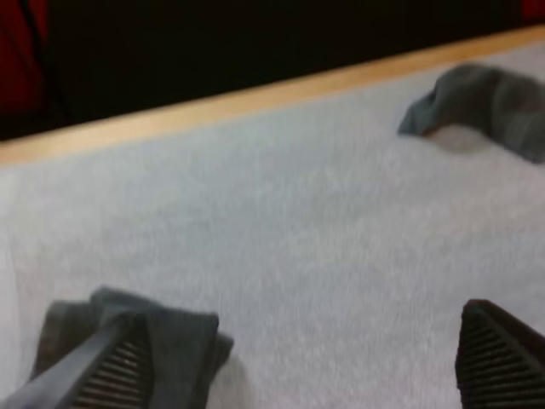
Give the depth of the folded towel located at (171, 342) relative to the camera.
47.6 cm
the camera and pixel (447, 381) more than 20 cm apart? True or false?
true
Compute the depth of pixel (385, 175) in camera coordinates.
68.0 cm
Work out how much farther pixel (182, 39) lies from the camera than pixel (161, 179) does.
41.2 cm
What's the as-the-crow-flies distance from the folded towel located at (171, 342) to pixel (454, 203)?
37.7 cm
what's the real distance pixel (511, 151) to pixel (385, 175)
17.5 cm
